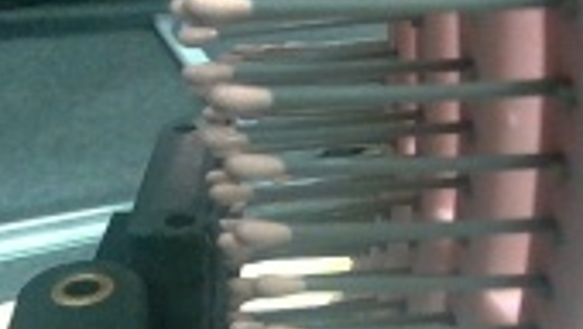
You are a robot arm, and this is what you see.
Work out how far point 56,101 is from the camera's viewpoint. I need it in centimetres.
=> 157.6 centimetres.
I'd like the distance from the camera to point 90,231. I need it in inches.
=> 51.7 inches.
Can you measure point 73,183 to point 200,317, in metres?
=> 1.373 metres.
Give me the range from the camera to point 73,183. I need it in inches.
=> 54.8 inches.
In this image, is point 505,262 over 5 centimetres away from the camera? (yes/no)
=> Yes.
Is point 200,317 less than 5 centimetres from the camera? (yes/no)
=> No.
